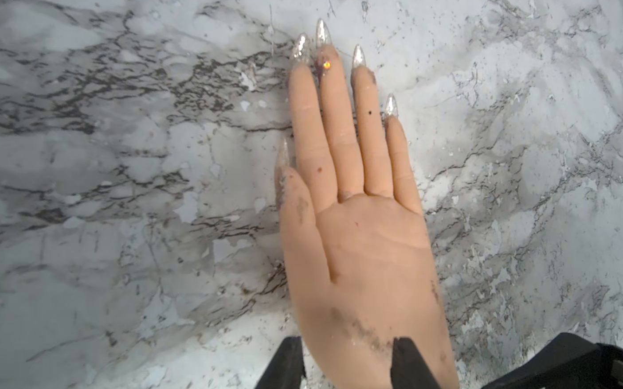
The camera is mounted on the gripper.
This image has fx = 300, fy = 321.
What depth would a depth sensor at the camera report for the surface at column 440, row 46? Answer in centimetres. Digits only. 21.4
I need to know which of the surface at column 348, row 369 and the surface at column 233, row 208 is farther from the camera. surface at column 233, row 208
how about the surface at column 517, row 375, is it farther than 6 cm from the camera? yes
